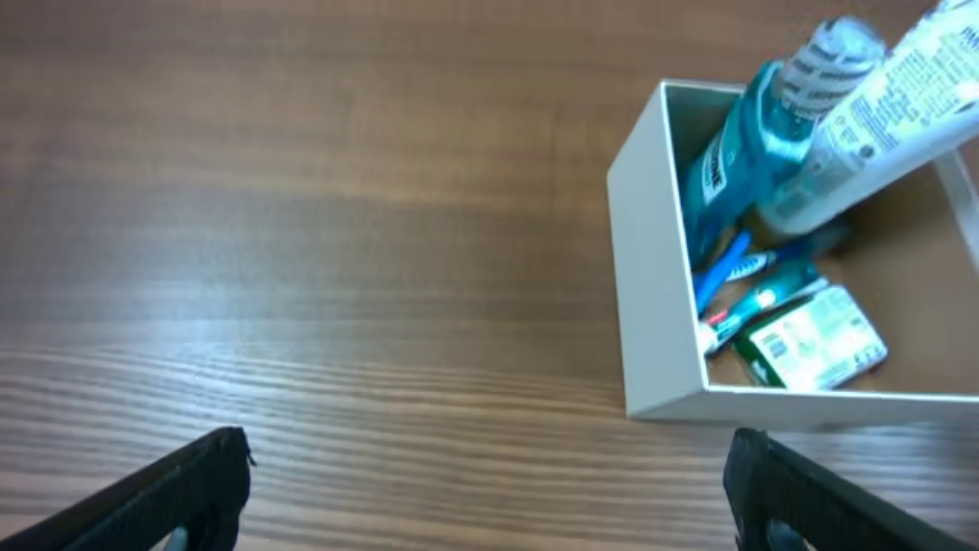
Tell the distance of the fingers tips to the box at <906, 268>.
The gap is 36.0 cm.
Using the camera on my hand, how far up or down is the blue bottle at <753, 158> from where I point?
That's 1.4 cm up, gripper frame.
What is the depth gap between the gripper fingertips and the blue bottle at <753, 158>, along the approach direction only?
About 18.9 cm along the axis.
Check whether the blue bottle at <753, 158> lies right of the TCP.
yes
